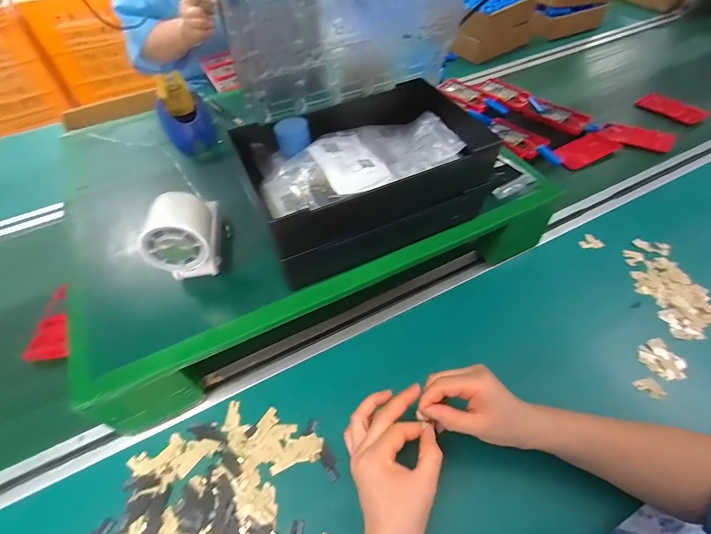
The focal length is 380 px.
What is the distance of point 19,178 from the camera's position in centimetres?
97.1

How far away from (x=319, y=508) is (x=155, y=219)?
0.327 metres

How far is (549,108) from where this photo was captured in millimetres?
766

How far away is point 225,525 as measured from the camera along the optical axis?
0.368 m

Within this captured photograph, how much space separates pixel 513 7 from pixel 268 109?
743mm

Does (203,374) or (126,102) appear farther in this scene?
(126,102)

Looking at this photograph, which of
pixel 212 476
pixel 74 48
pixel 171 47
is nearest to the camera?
pixel 212 476

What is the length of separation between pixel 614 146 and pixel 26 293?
1.020 metres

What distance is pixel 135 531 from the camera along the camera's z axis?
14.49 inches

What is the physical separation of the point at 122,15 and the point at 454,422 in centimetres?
107.9

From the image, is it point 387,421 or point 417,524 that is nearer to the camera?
point 417,524

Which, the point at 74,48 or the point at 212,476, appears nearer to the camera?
the point at 212,476

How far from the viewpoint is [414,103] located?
0.475 metres

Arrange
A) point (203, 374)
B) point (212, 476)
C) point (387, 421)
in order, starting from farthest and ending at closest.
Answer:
point (203, 374), point (212, 476), point (387, 421)

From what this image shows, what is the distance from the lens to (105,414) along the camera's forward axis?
38.3cm

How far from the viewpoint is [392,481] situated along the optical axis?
12.20 inches

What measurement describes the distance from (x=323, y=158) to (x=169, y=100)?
31.7 centimetres

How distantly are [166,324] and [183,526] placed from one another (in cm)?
36.9

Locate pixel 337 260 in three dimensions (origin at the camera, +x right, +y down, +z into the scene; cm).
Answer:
(-2.0, -0.7, 43.0)

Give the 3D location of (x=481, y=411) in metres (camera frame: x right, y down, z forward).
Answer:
(0.116, 0.133, 0.348)

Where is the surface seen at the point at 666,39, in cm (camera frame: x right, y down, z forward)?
(86.8, -63.5, 105.4)

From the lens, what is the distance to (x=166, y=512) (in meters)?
0.378

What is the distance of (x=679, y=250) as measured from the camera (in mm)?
663
